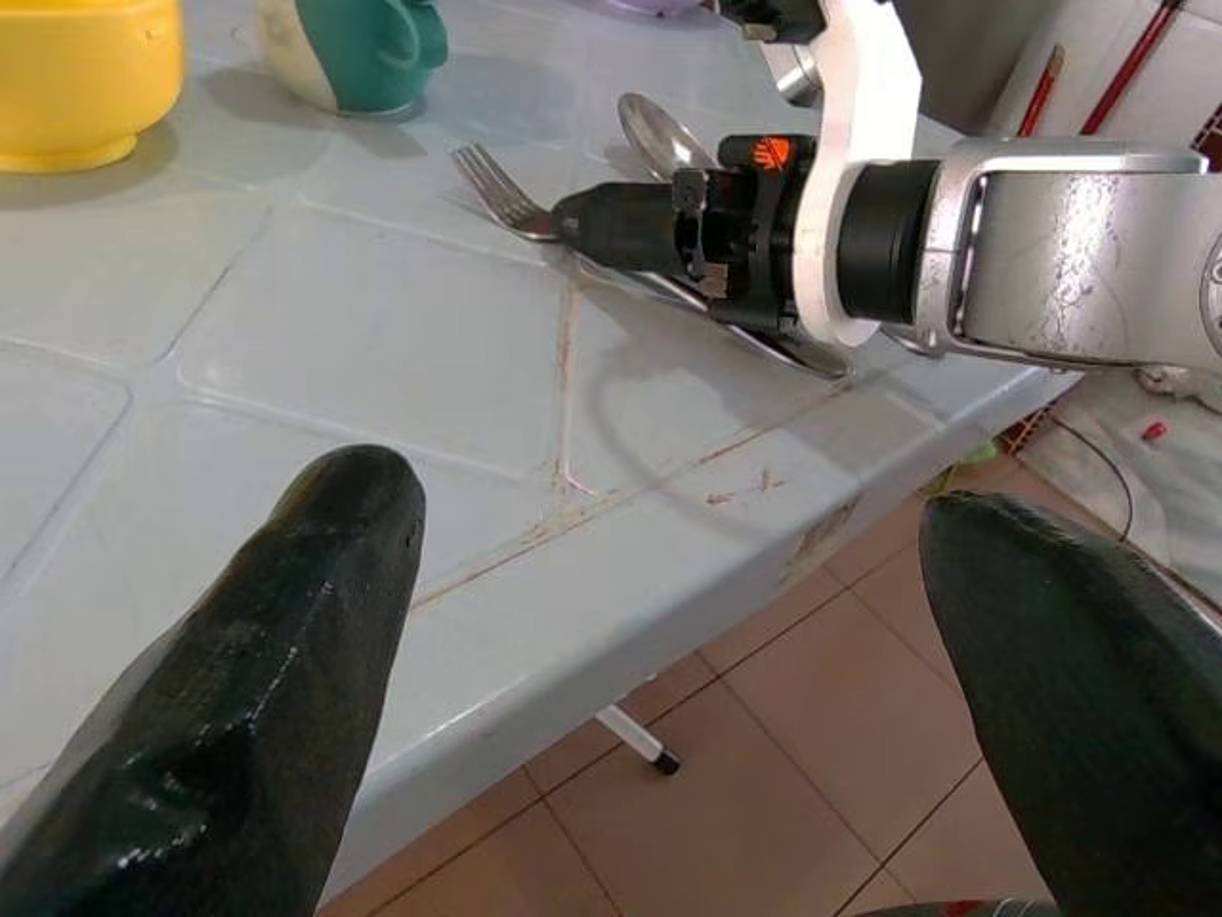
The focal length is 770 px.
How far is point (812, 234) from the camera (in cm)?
21.7
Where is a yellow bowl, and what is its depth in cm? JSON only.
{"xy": [90, 67], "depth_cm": 23.9}
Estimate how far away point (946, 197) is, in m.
0.197
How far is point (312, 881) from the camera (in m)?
0.068
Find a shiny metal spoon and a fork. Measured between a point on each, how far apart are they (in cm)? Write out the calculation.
Shiny metal spoon: at (669, 148), depth: about 34.9 cm
Fork: at (503, 195), depth: about 31.5 cm
Gap in the image plane: about 7.8 cm
Depth gap = 34.9 - 31.5 = 3.4 cm
Straight-line distance = sqrt(gap in the image plane^2 + depth gap^2) = sqrt(7.8^2 + 3.4^2) = 8.5 cm
